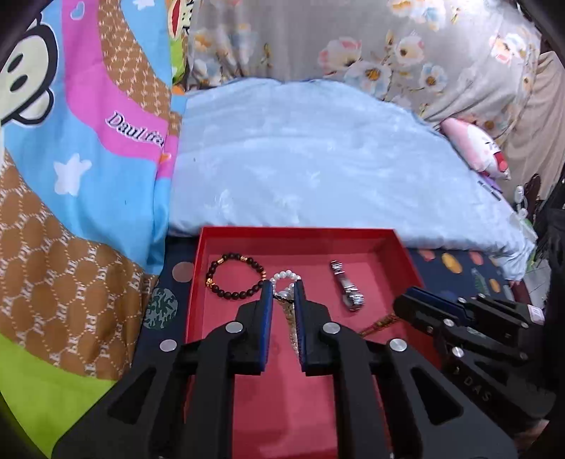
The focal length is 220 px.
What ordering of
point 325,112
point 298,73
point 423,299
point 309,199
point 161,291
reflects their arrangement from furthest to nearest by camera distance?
point 298,73, point 325,112, point 309,199, point 161,291, point 423,299

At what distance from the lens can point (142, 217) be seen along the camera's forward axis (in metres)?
0.200

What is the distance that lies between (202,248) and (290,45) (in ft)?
2.939

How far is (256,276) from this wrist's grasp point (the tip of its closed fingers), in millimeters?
121

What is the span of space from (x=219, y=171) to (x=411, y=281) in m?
0.300

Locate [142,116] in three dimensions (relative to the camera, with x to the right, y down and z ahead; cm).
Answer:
(-24.1, -19.5, 28.0)

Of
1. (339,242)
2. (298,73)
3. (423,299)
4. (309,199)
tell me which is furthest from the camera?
(298,73)

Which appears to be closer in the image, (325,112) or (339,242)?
(339,242)

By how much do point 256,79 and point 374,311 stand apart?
0.898 m

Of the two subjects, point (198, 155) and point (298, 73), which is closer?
point (198, 155)

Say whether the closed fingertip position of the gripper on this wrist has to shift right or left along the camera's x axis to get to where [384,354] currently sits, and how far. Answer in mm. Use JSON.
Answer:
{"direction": "right", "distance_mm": 36}

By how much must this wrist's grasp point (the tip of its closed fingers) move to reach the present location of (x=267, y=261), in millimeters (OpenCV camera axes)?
(-18, 4, 132)

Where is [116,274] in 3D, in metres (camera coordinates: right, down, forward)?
(-0.166, 0.045, 0.167)

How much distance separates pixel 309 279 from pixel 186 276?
5.78 inches

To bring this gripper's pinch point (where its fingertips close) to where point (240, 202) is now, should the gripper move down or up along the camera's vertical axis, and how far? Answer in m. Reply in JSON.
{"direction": "up", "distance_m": 0.069}

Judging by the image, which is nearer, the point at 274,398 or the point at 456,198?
the point at 274,398

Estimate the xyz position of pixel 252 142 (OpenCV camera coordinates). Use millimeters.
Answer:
(-56, -162, 378)

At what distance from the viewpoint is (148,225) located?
0.663 ft

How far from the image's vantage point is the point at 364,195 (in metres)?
0.327

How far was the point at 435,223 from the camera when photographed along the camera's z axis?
0.314 meters

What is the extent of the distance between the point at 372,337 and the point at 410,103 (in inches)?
43.68

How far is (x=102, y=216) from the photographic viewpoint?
6.83 inches

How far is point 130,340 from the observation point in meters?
0.161

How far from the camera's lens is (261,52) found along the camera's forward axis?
67.9cm

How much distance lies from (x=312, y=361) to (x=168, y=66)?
1.953ft

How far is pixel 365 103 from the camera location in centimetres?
76.9

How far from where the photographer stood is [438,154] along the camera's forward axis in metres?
0.641
